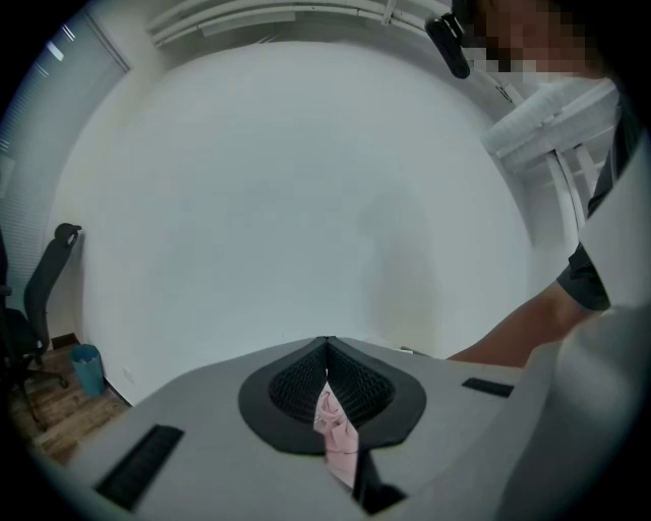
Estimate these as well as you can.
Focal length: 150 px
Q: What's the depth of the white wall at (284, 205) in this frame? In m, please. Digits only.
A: 0.33
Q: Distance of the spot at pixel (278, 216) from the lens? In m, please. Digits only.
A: 0.33
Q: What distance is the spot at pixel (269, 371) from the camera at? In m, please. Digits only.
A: 0.06
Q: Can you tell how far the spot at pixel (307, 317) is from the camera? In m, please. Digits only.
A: 0.33
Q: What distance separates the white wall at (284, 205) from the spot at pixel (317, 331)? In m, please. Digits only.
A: 0.30
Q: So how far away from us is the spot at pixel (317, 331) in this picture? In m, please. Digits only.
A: 0.33
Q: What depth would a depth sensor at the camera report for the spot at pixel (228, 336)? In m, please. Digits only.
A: 0.30
